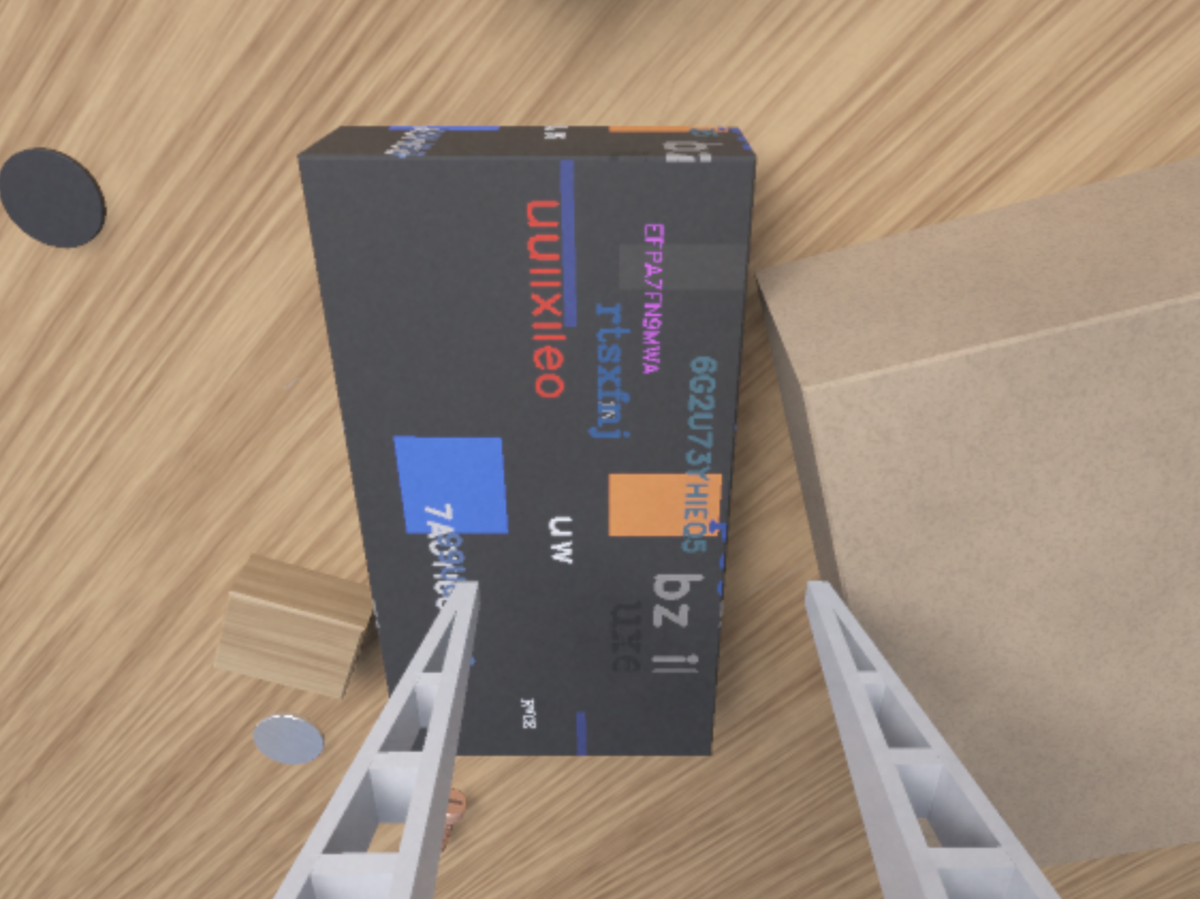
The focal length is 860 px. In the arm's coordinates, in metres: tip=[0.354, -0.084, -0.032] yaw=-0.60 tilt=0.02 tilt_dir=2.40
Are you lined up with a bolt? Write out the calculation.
Bolt: at (453, 814)
Spot straight below the gripper: (639, 493)
Error right in the picture ≈ -0.062 m
Error up in the picture ≈ -0.152 m
Picture right, in the arm's axes = (cos(yaw), sin(yaw)) = (cos(-0.60), sin(-0.60)) = (0.825, -0.565)
Picture up, in the arm's axes = (-sin(yaw), cos(yaw)) = (0.565, 0.825)
Move = error right · picture right + error up · picture up = -0.062 · (0.825, -0.565) + (-0.152) · (0.565, 0.825) = (-0.137, -0.090) m
Target = tip + move = (0.354, -0.084) + (-0.137, -0.090) = (0.217, -0.174) m
Length of the move = √((-0.137)² + (-0.090)²) = 0.164 m
Lined up (within 0.02 m)? 0.164 ≥ 0.02, so no
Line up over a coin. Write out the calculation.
Coin: at (52, 197)
Spot straight below the gripper: (639, 493)
Error right in the picture ≈ -0.144 m
Error up in the picture ≈ 0.064 m
Picture right, in the arm's axes = (cos(yaw), sin(yaw)) = (cos(-0.60), sin(-0.60)) = (0.825, -0.565)
Picture up, in the arm's axes = (-sin(yaw), cos(yaw)) = (0.565, 0.825)
Move = error right · picture right + error up · picture up = -0.144 · (0.825, -0.565) + 0.064 · (0.565, 0.825) = (-0.083, 0.134) m
Target = tip + move = (0.354, -0.084) + (-0.083, 0.134) = (0.271, 0.050) m
Length of the move = √((-0.083)² + 0.134²) = 0.158 m
Lined up before moving (within 0.02 m)? 0.158 ≥ 0.02, so no
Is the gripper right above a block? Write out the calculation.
Block: at (293, 626)
Spot straight below the gripper: (639, 493)
Error right in the picture ≈ -0.100 m
Error up in the picture ≈ -0.058 m
Picture right, in the arm's axes = (cos(yaw), sin(yaw)) = (cos(-0.60), sin(-0.60)) = (0.825, -0.565)
Picture up, in the arm's axes = (-sin(yaw), cos(yaw)) = (0.565, 0.825)
Move = error right · picture right + error up · picture up = -0.100 · (0.825, -0.565) + (-0.058) · (0.565, 0.825) = (-0.115, 0.009) m
Target = tip + move = (0.354, -0.084) + (-0.115, 0.009) = (0.239, -0.075) m
Length of the move = √((-0.115)² + 0.009²) = 0.115 m
Lined up (within 0.02 m)? 0.115 ≥ 0.02, so no
